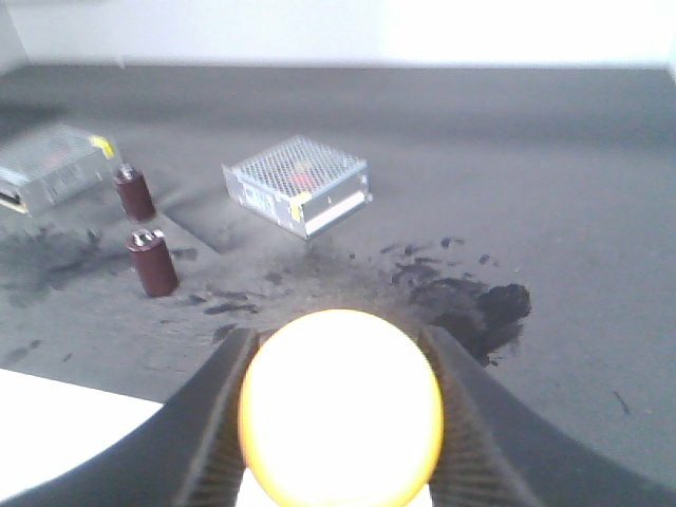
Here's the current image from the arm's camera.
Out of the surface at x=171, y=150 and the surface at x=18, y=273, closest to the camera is the surface at x=18, y=273.
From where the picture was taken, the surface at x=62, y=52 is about 1.107 meters away.
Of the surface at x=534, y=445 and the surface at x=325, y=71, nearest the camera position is the surface at x=534, y=445.
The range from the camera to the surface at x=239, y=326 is 0.412 meters.
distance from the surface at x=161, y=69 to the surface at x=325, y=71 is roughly 0.329 meters
